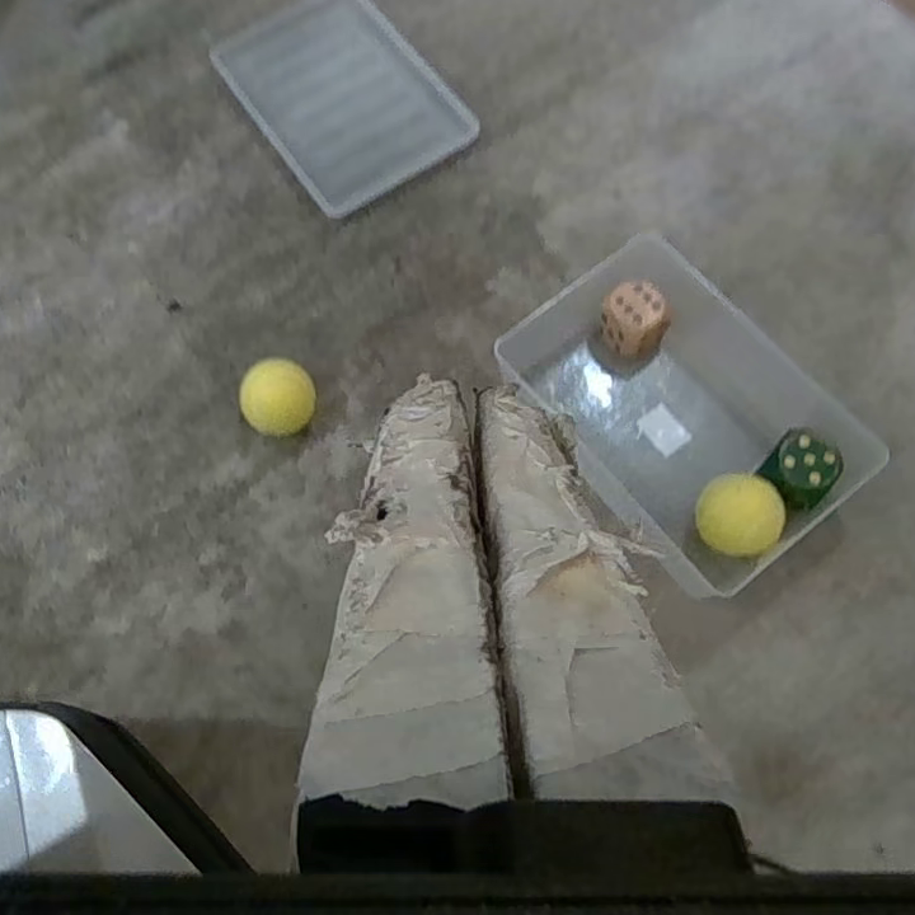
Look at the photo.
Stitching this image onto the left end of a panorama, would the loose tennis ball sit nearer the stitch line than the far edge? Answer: No.
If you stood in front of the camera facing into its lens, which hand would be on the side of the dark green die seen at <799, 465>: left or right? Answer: Left.
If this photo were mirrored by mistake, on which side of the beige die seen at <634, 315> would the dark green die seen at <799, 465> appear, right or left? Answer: Left.
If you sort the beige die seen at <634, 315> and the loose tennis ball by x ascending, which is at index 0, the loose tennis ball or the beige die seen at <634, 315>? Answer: The loose tennis ball.
